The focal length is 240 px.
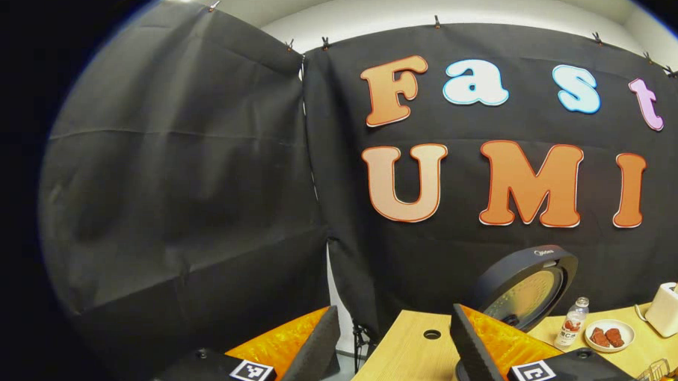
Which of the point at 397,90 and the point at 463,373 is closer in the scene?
the point at 463,373

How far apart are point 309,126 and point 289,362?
1046 millimetres

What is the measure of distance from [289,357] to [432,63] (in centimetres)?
99.0

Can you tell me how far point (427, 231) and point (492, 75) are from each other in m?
0.70

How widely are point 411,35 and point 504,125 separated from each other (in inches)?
23.60

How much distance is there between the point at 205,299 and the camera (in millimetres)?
497

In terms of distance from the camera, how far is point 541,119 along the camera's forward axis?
21.40 inches

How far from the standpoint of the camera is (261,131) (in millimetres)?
811

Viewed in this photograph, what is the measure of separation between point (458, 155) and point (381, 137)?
0.980 feet

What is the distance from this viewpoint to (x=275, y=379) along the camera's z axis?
0.204 ft

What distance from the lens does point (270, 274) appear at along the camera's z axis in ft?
2.31

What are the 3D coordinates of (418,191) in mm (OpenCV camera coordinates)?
(278, 2, 801)

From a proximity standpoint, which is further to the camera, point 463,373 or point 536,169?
point 536,169

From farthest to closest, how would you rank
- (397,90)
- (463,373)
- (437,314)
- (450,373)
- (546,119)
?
1. (397,90)
2. (437,314)
3. (546,119)
4. (450,373)
5. (463,373)

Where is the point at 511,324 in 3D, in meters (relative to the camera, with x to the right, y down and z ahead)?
(0.282, 0.259, 0.263)

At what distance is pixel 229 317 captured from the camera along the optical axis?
1.755 feet

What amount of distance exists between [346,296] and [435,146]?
0.83m

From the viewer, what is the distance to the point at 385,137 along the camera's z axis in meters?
0.86

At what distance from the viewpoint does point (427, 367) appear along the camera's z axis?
16.74 inches

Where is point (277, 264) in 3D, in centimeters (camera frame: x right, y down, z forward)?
(-21.1, 26.7, 73.4)

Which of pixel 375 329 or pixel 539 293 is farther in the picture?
pixel 375 329

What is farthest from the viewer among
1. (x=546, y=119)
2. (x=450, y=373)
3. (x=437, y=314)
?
(x=437, y=314)

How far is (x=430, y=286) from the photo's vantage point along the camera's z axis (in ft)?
2.66
